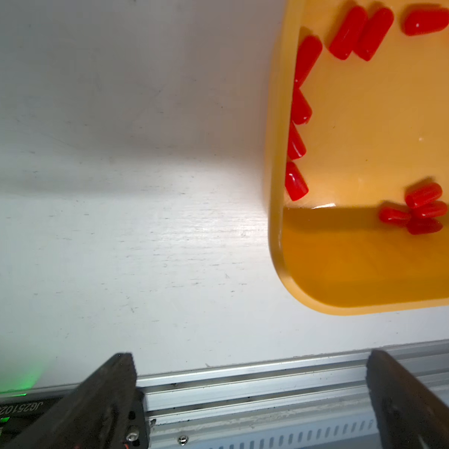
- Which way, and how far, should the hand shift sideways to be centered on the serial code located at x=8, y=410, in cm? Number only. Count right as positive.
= -18.8
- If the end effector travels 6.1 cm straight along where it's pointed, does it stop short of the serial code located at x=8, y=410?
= no
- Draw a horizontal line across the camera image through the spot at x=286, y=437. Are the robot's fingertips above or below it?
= above
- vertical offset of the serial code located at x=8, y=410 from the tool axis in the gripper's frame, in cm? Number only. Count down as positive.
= 12.0
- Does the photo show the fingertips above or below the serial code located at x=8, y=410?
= above
